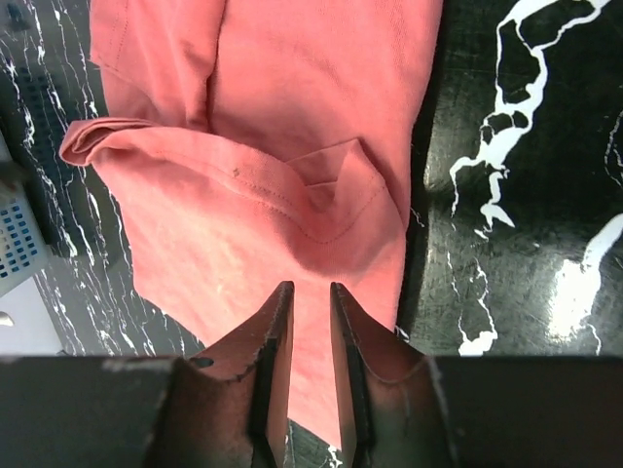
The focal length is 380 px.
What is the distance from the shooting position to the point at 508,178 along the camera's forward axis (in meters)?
0.144

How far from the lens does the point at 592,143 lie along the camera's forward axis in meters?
0.124

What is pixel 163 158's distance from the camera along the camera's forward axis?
0.210 metres

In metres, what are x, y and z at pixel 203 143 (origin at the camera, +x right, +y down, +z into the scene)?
(-0.054, -0.046, 0.184)

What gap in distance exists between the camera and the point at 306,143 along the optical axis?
185mm

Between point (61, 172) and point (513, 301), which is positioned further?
point (61, 172)

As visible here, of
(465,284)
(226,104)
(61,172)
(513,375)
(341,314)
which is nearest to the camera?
(513,375)

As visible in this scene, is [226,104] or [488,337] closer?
[488,337]

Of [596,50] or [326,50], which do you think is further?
[326,50]

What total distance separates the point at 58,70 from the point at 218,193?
0.837 ft

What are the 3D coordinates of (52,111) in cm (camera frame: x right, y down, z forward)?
(-25.2, -12.1, 36.0)

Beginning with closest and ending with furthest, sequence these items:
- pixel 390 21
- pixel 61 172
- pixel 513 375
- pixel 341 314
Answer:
pixel 513 375 < pixel 341 314 < pixel 390 21 < pixel 61 172

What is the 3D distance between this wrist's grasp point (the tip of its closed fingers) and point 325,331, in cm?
6.9

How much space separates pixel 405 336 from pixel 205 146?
0.462 feet

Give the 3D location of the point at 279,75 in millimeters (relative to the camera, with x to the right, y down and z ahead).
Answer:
(-17, -77, 181)

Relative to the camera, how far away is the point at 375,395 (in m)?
0.046

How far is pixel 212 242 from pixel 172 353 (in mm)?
247

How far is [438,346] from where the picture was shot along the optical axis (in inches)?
7.59

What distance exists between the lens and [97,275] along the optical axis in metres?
0.453

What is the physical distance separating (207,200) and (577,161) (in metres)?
0.153

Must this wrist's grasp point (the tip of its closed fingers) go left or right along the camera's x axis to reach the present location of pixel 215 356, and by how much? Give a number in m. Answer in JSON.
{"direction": "left", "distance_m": 0.019}

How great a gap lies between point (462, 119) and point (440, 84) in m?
0.016

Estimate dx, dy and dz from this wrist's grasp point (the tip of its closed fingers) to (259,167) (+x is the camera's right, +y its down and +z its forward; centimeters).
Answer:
(-2.3, -5.0, 1.6)

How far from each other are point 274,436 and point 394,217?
11.1cm

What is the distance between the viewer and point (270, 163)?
0.166 meters

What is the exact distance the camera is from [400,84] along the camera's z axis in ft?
0.487

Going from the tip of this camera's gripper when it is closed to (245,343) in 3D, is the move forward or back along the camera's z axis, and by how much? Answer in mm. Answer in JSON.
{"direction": "back", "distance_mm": 64}
